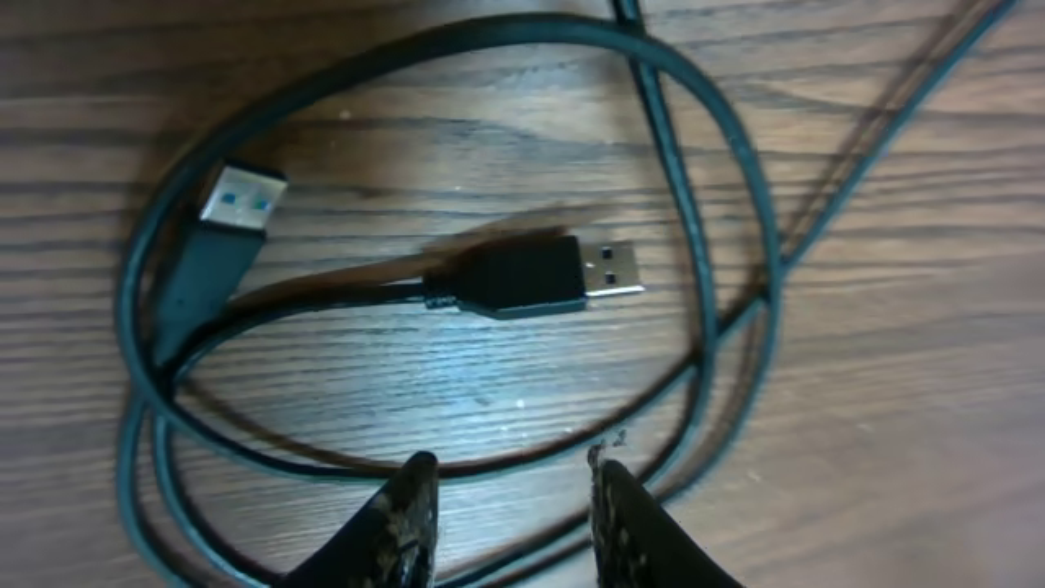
Can you estimate how long the black USB plug at pixel x=524, y=278 is (inches)? Roughly is fine.
around 2 in

Find the distance between the black USB plug at pixel x=524, y=278 and the camera. In inches, please. Roughly is fine.
around 5 in

For the black USB plug at pixel x=524, y=278, is its width over 2 in?
nope

